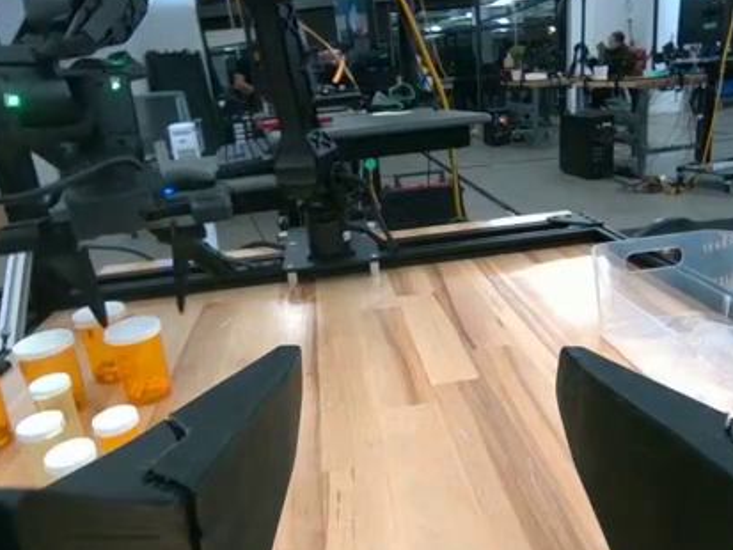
**Question:** So how far away from us is pixel (517, 449) in this picture in mm?
**Answer:** 389

**Question:** How far is pixel (86, 61) from me, looking through this camera in mm?
**Answer:** 443

**Question:** Estimate the distance that separates pixel (639, 203) and pixel (352, 453). Use mm.
**Answer:** 3861

**Question:** What's the as-the-crow-flies distance from pixel (86, 61) to pixel (700, 126) in mm?
**Answer:** 4728

**Question:** Give me the range from the camera to pixel (700, 126). Use mm.
**Answer:** 4183

**Question:** How far into the scene is pixel (462, 311), counting from the camera in mm?
**Answer:** 614

**Question:** What's the camera's distance to pixel (639, 203) in mm?
**Answer:** 3746

**Question:** Give me the range from the camera to pixel (448, 488). Use mm.
**Answer:** 361

